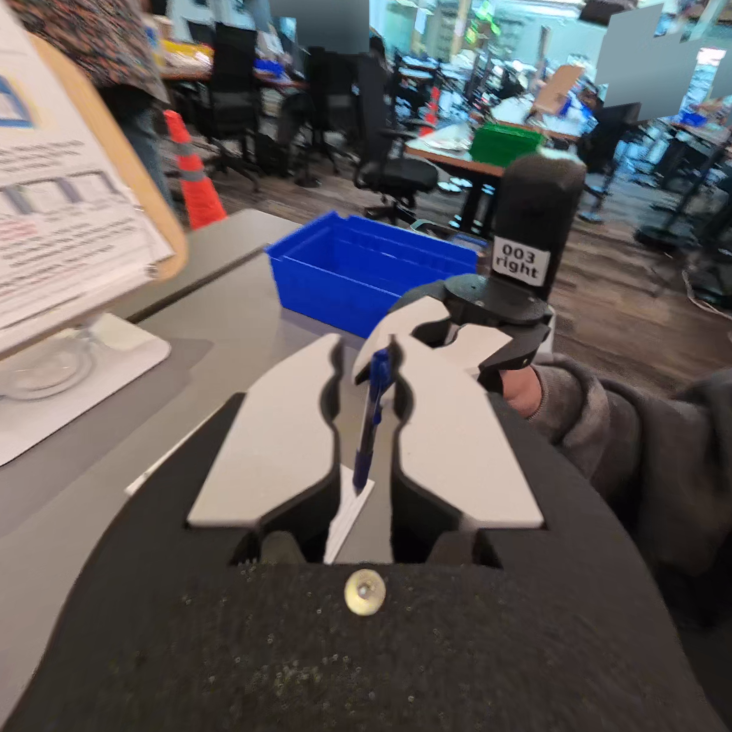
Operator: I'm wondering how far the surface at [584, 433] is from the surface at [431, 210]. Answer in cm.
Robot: ~315.2 centimetres
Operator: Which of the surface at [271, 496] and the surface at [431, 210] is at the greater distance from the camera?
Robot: The surface at [431, 210] is further away.
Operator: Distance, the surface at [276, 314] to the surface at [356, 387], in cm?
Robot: About 20.2 centimetres.
